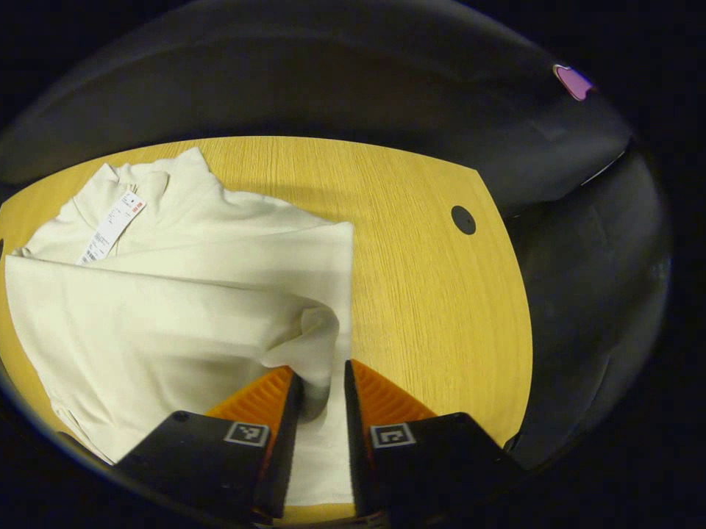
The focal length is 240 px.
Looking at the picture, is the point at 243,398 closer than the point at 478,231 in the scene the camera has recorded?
Yes

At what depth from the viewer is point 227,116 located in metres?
0.209

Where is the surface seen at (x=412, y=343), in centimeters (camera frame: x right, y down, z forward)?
(6.6, 9.5, 23.4)

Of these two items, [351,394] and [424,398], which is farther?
[424,398]

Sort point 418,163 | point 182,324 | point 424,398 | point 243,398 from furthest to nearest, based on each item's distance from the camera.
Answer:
1. point 418,163
2. point 424,398
3. point 182,324
4. point 243,398

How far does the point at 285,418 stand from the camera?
0.250 feet

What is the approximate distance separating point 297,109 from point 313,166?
0.096m

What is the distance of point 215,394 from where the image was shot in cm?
14.3

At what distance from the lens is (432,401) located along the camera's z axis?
0.216 m

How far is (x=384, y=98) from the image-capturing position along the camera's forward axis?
23.5cm

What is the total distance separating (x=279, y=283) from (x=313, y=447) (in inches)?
7.09

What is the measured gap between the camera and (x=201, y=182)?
20.2 centimetres

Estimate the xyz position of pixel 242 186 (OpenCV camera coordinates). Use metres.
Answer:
(-0.121, -0.099, 0.227)

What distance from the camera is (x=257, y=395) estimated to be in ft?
0.295

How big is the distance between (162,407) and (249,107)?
381mm

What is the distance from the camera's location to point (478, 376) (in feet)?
0.811

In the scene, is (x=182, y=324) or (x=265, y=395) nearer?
(x=265, y=395)

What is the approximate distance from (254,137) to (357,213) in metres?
0.186

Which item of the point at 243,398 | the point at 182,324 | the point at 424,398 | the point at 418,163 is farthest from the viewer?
the point at 418,163

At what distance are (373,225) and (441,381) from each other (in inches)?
8.77

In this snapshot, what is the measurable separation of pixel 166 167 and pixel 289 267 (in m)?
0.213

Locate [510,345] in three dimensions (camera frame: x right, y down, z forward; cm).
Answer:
(24.9, 13.9, 28.7)

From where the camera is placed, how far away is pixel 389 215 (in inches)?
10.94
